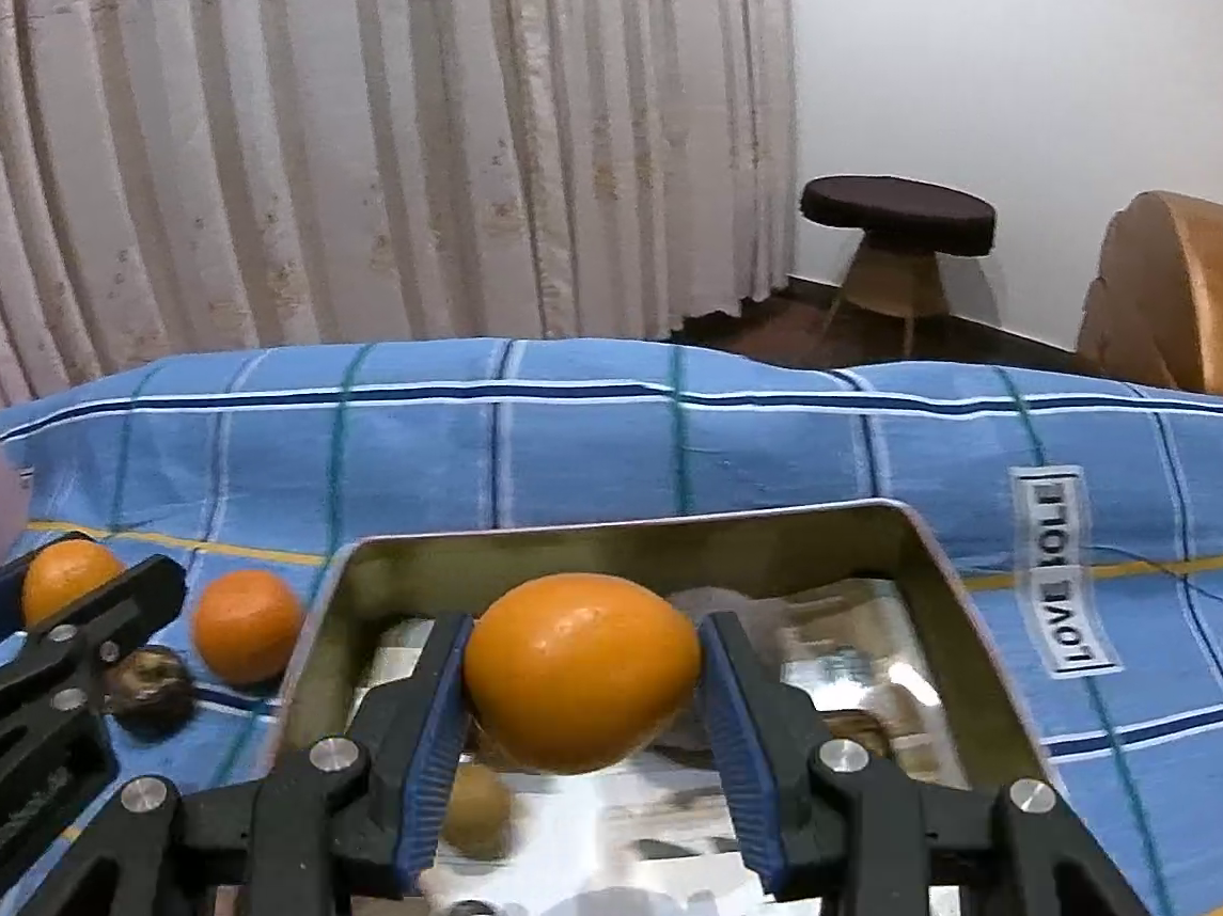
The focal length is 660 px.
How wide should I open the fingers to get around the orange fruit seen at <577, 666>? 3.6 centimetres
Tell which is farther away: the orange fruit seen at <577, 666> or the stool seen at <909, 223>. the stool
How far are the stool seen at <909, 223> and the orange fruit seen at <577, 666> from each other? 183.3 centimetres
